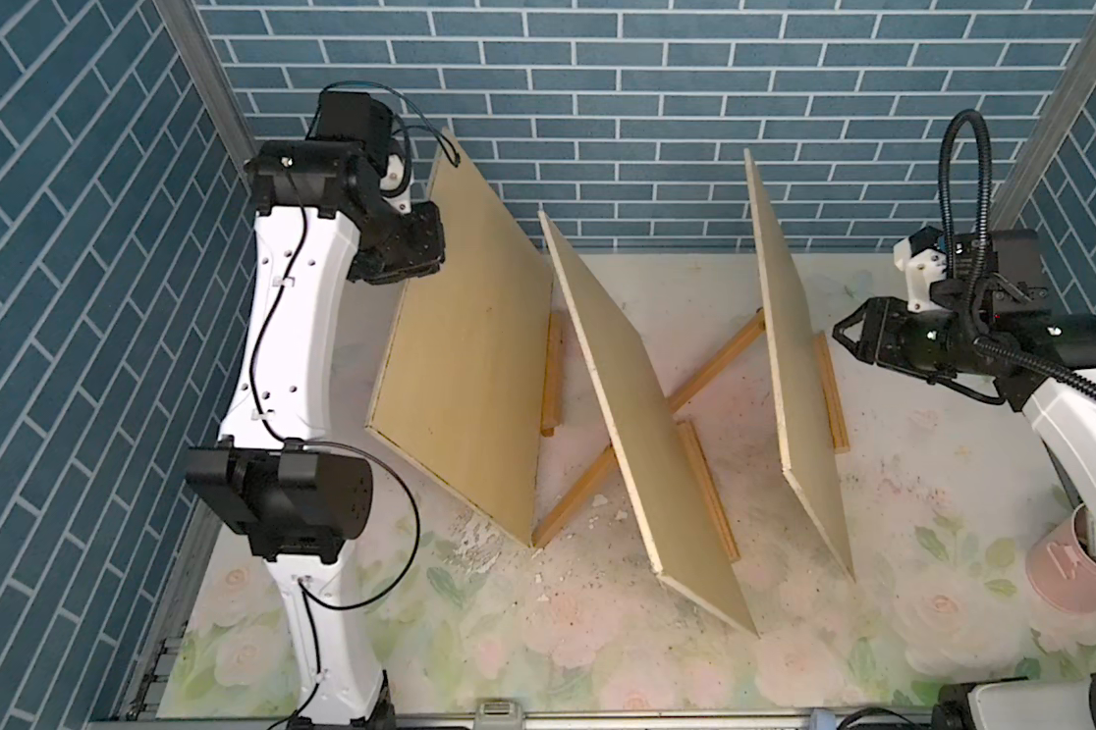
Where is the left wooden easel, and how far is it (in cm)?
(552, 406), 96.7 cm
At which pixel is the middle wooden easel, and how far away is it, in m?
(556, 410), 0.963 m
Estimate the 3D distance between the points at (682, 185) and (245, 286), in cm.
70.6
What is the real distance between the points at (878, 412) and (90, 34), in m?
1.074
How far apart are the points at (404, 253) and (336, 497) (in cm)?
26.6
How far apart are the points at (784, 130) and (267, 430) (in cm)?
84.8
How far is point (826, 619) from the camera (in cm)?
85.6
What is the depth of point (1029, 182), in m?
1.145
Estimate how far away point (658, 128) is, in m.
1.075
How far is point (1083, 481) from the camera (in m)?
0.502
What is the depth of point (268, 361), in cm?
51.1
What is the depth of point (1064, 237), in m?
1.059
